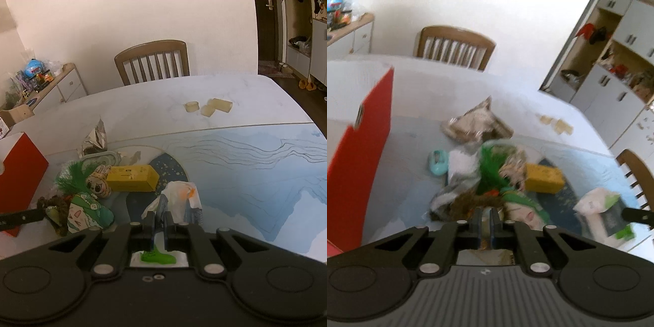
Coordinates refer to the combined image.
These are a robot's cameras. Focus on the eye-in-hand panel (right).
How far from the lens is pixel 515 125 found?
16.21 inches

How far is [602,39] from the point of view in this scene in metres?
2.14

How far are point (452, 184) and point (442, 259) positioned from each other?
16.0cm

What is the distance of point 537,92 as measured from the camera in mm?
613

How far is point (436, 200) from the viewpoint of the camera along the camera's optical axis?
199mm

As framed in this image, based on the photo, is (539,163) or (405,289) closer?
(405,289)

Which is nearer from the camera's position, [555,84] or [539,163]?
[539,163]

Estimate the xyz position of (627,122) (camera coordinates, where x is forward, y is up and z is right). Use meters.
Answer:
(1.705, 0.471, 1.565)

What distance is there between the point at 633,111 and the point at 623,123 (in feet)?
0.65

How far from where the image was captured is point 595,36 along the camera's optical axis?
7.196 ft

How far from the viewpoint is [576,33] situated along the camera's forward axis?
2264 millimetres

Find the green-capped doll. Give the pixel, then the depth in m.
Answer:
(525,211), 0.214 m

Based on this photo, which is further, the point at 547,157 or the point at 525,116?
the point at 525,116

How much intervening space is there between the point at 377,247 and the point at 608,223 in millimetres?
278

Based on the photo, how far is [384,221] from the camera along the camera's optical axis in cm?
18.2

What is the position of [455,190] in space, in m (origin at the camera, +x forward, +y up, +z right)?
(0.202, -0.030, -0.037)

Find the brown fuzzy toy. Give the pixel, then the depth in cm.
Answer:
(467, 204), 19.0 cm

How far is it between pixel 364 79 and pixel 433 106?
16.5cm

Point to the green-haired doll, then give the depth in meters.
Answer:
(494, 168), 0.256 meters

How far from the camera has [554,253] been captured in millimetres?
74

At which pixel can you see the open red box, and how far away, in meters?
[356, 163], 0.138 meters
